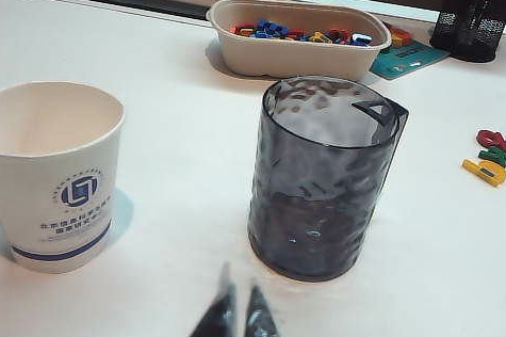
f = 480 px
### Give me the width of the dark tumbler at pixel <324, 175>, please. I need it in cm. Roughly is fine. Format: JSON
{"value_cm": 7}

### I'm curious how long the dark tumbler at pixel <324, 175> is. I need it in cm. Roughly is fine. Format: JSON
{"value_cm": 12}

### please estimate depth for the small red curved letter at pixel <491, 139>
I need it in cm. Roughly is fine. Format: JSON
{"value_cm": 44}

